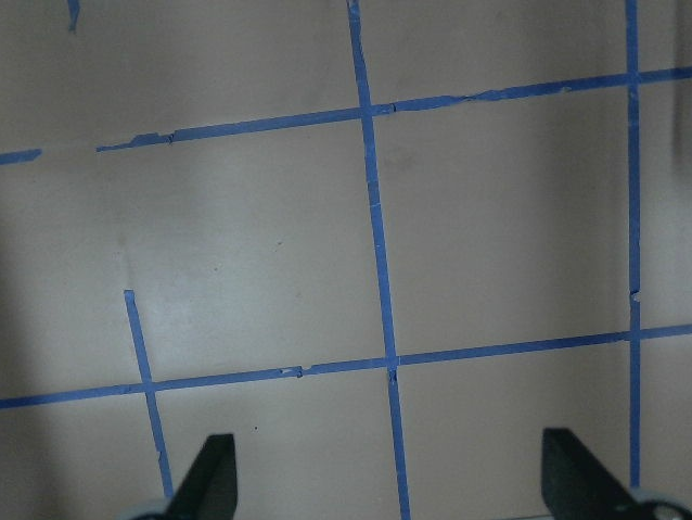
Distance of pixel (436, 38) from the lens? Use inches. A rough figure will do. 17 inches
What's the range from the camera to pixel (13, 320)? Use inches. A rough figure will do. 20 inches
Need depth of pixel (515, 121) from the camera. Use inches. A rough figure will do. 18 inches
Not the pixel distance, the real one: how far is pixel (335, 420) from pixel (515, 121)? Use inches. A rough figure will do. 13 inches
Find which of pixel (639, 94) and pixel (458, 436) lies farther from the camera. pixel (458, 436)
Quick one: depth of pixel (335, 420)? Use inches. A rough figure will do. 20 inches
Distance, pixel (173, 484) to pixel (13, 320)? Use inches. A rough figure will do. 9 inches
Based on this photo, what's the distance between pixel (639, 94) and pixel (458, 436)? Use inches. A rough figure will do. 14 inches
